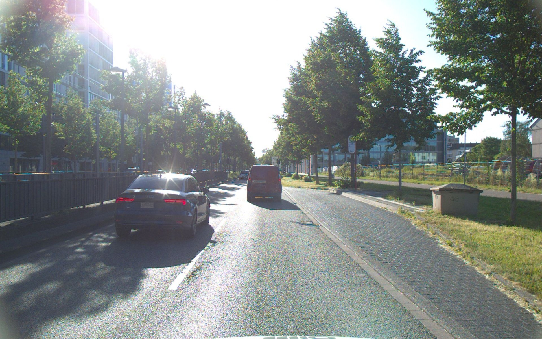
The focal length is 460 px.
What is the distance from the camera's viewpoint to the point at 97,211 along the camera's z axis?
13064 mm

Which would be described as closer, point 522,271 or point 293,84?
point 522,271

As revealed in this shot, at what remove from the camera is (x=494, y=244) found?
8370mm

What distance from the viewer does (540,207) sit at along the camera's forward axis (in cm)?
1563

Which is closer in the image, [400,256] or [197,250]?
[400,256]

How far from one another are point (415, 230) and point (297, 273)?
5392 mm

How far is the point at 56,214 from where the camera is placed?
10892 mm

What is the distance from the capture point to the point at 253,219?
14.8 metres

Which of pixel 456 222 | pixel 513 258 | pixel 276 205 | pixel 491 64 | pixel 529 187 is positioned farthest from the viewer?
pixel 529 187

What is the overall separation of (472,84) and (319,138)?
2778 cm

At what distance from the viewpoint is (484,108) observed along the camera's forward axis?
40.7 feet

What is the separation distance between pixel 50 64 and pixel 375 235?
344 inches

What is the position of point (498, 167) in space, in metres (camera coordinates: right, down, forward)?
(18.36, 0.03, 37.45)

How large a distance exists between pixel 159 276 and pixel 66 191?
20.0 ft

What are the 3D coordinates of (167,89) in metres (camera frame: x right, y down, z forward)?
(-5.28, -3.61, 22.29)

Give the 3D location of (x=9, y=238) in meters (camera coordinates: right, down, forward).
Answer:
(-4.96, 1.26, 8.49)

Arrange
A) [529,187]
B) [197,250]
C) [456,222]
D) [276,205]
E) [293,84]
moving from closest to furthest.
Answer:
[197,250] < [456,222] < [276,205] < [529,187] < [293,84]

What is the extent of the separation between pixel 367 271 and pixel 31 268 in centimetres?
518

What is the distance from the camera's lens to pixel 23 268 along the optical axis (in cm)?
706

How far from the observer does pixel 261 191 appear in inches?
862

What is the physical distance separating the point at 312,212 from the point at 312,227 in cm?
425

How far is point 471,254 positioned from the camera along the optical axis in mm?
7644

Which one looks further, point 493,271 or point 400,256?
point 400,256
